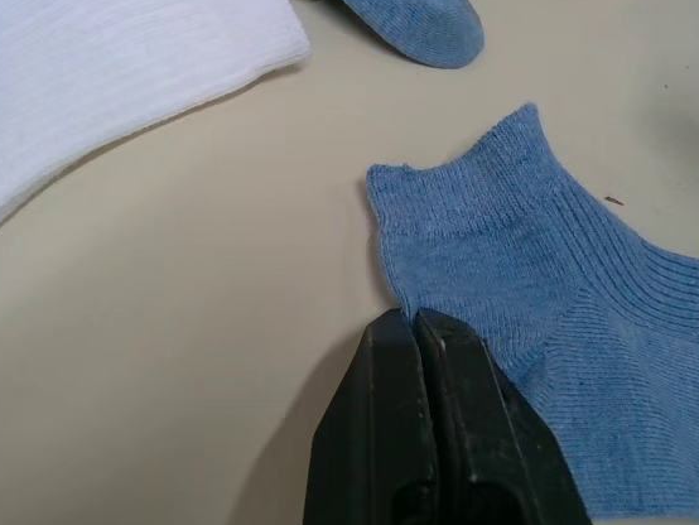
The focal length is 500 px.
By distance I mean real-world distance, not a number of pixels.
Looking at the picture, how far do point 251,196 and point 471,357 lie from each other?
6.3cm

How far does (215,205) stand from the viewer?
0.109 metres

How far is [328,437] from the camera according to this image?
0.064 metres

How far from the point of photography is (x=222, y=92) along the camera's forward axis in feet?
0.398

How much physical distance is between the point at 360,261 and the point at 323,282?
0.40 inches

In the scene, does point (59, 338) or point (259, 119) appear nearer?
point (59, 338)

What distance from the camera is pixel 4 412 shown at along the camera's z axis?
7.7 cm

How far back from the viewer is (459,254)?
11.4 centimetres

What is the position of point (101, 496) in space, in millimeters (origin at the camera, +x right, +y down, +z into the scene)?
(-37, 35, 74)

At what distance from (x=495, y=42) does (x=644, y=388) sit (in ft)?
0.466

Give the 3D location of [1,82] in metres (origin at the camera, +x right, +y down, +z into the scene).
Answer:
(-0.067, -0.035, 0.099)

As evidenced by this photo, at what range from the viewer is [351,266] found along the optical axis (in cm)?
10.9

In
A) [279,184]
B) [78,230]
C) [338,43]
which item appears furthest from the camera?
[338,43]

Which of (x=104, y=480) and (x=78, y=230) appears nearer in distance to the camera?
(x=104, y=480)

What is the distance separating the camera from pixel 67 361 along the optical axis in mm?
84

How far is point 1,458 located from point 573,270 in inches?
4.59

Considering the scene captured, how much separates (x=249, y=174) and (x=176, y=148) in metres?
0.017

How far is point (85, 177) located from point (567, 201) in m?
0.109

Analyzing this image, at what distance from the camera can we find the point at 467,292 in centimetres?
10.8

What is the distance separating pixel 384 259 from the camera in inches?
4.31

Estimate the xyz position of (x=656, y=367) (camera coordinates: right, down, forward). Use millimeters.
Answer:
(71, 24, 112)

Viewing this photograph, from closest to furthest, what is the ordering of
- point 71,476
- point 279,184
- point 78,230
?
point 71,476
point 78,230
point 279,184

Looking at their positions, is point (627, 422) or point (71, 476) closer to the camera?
point (71, 476)
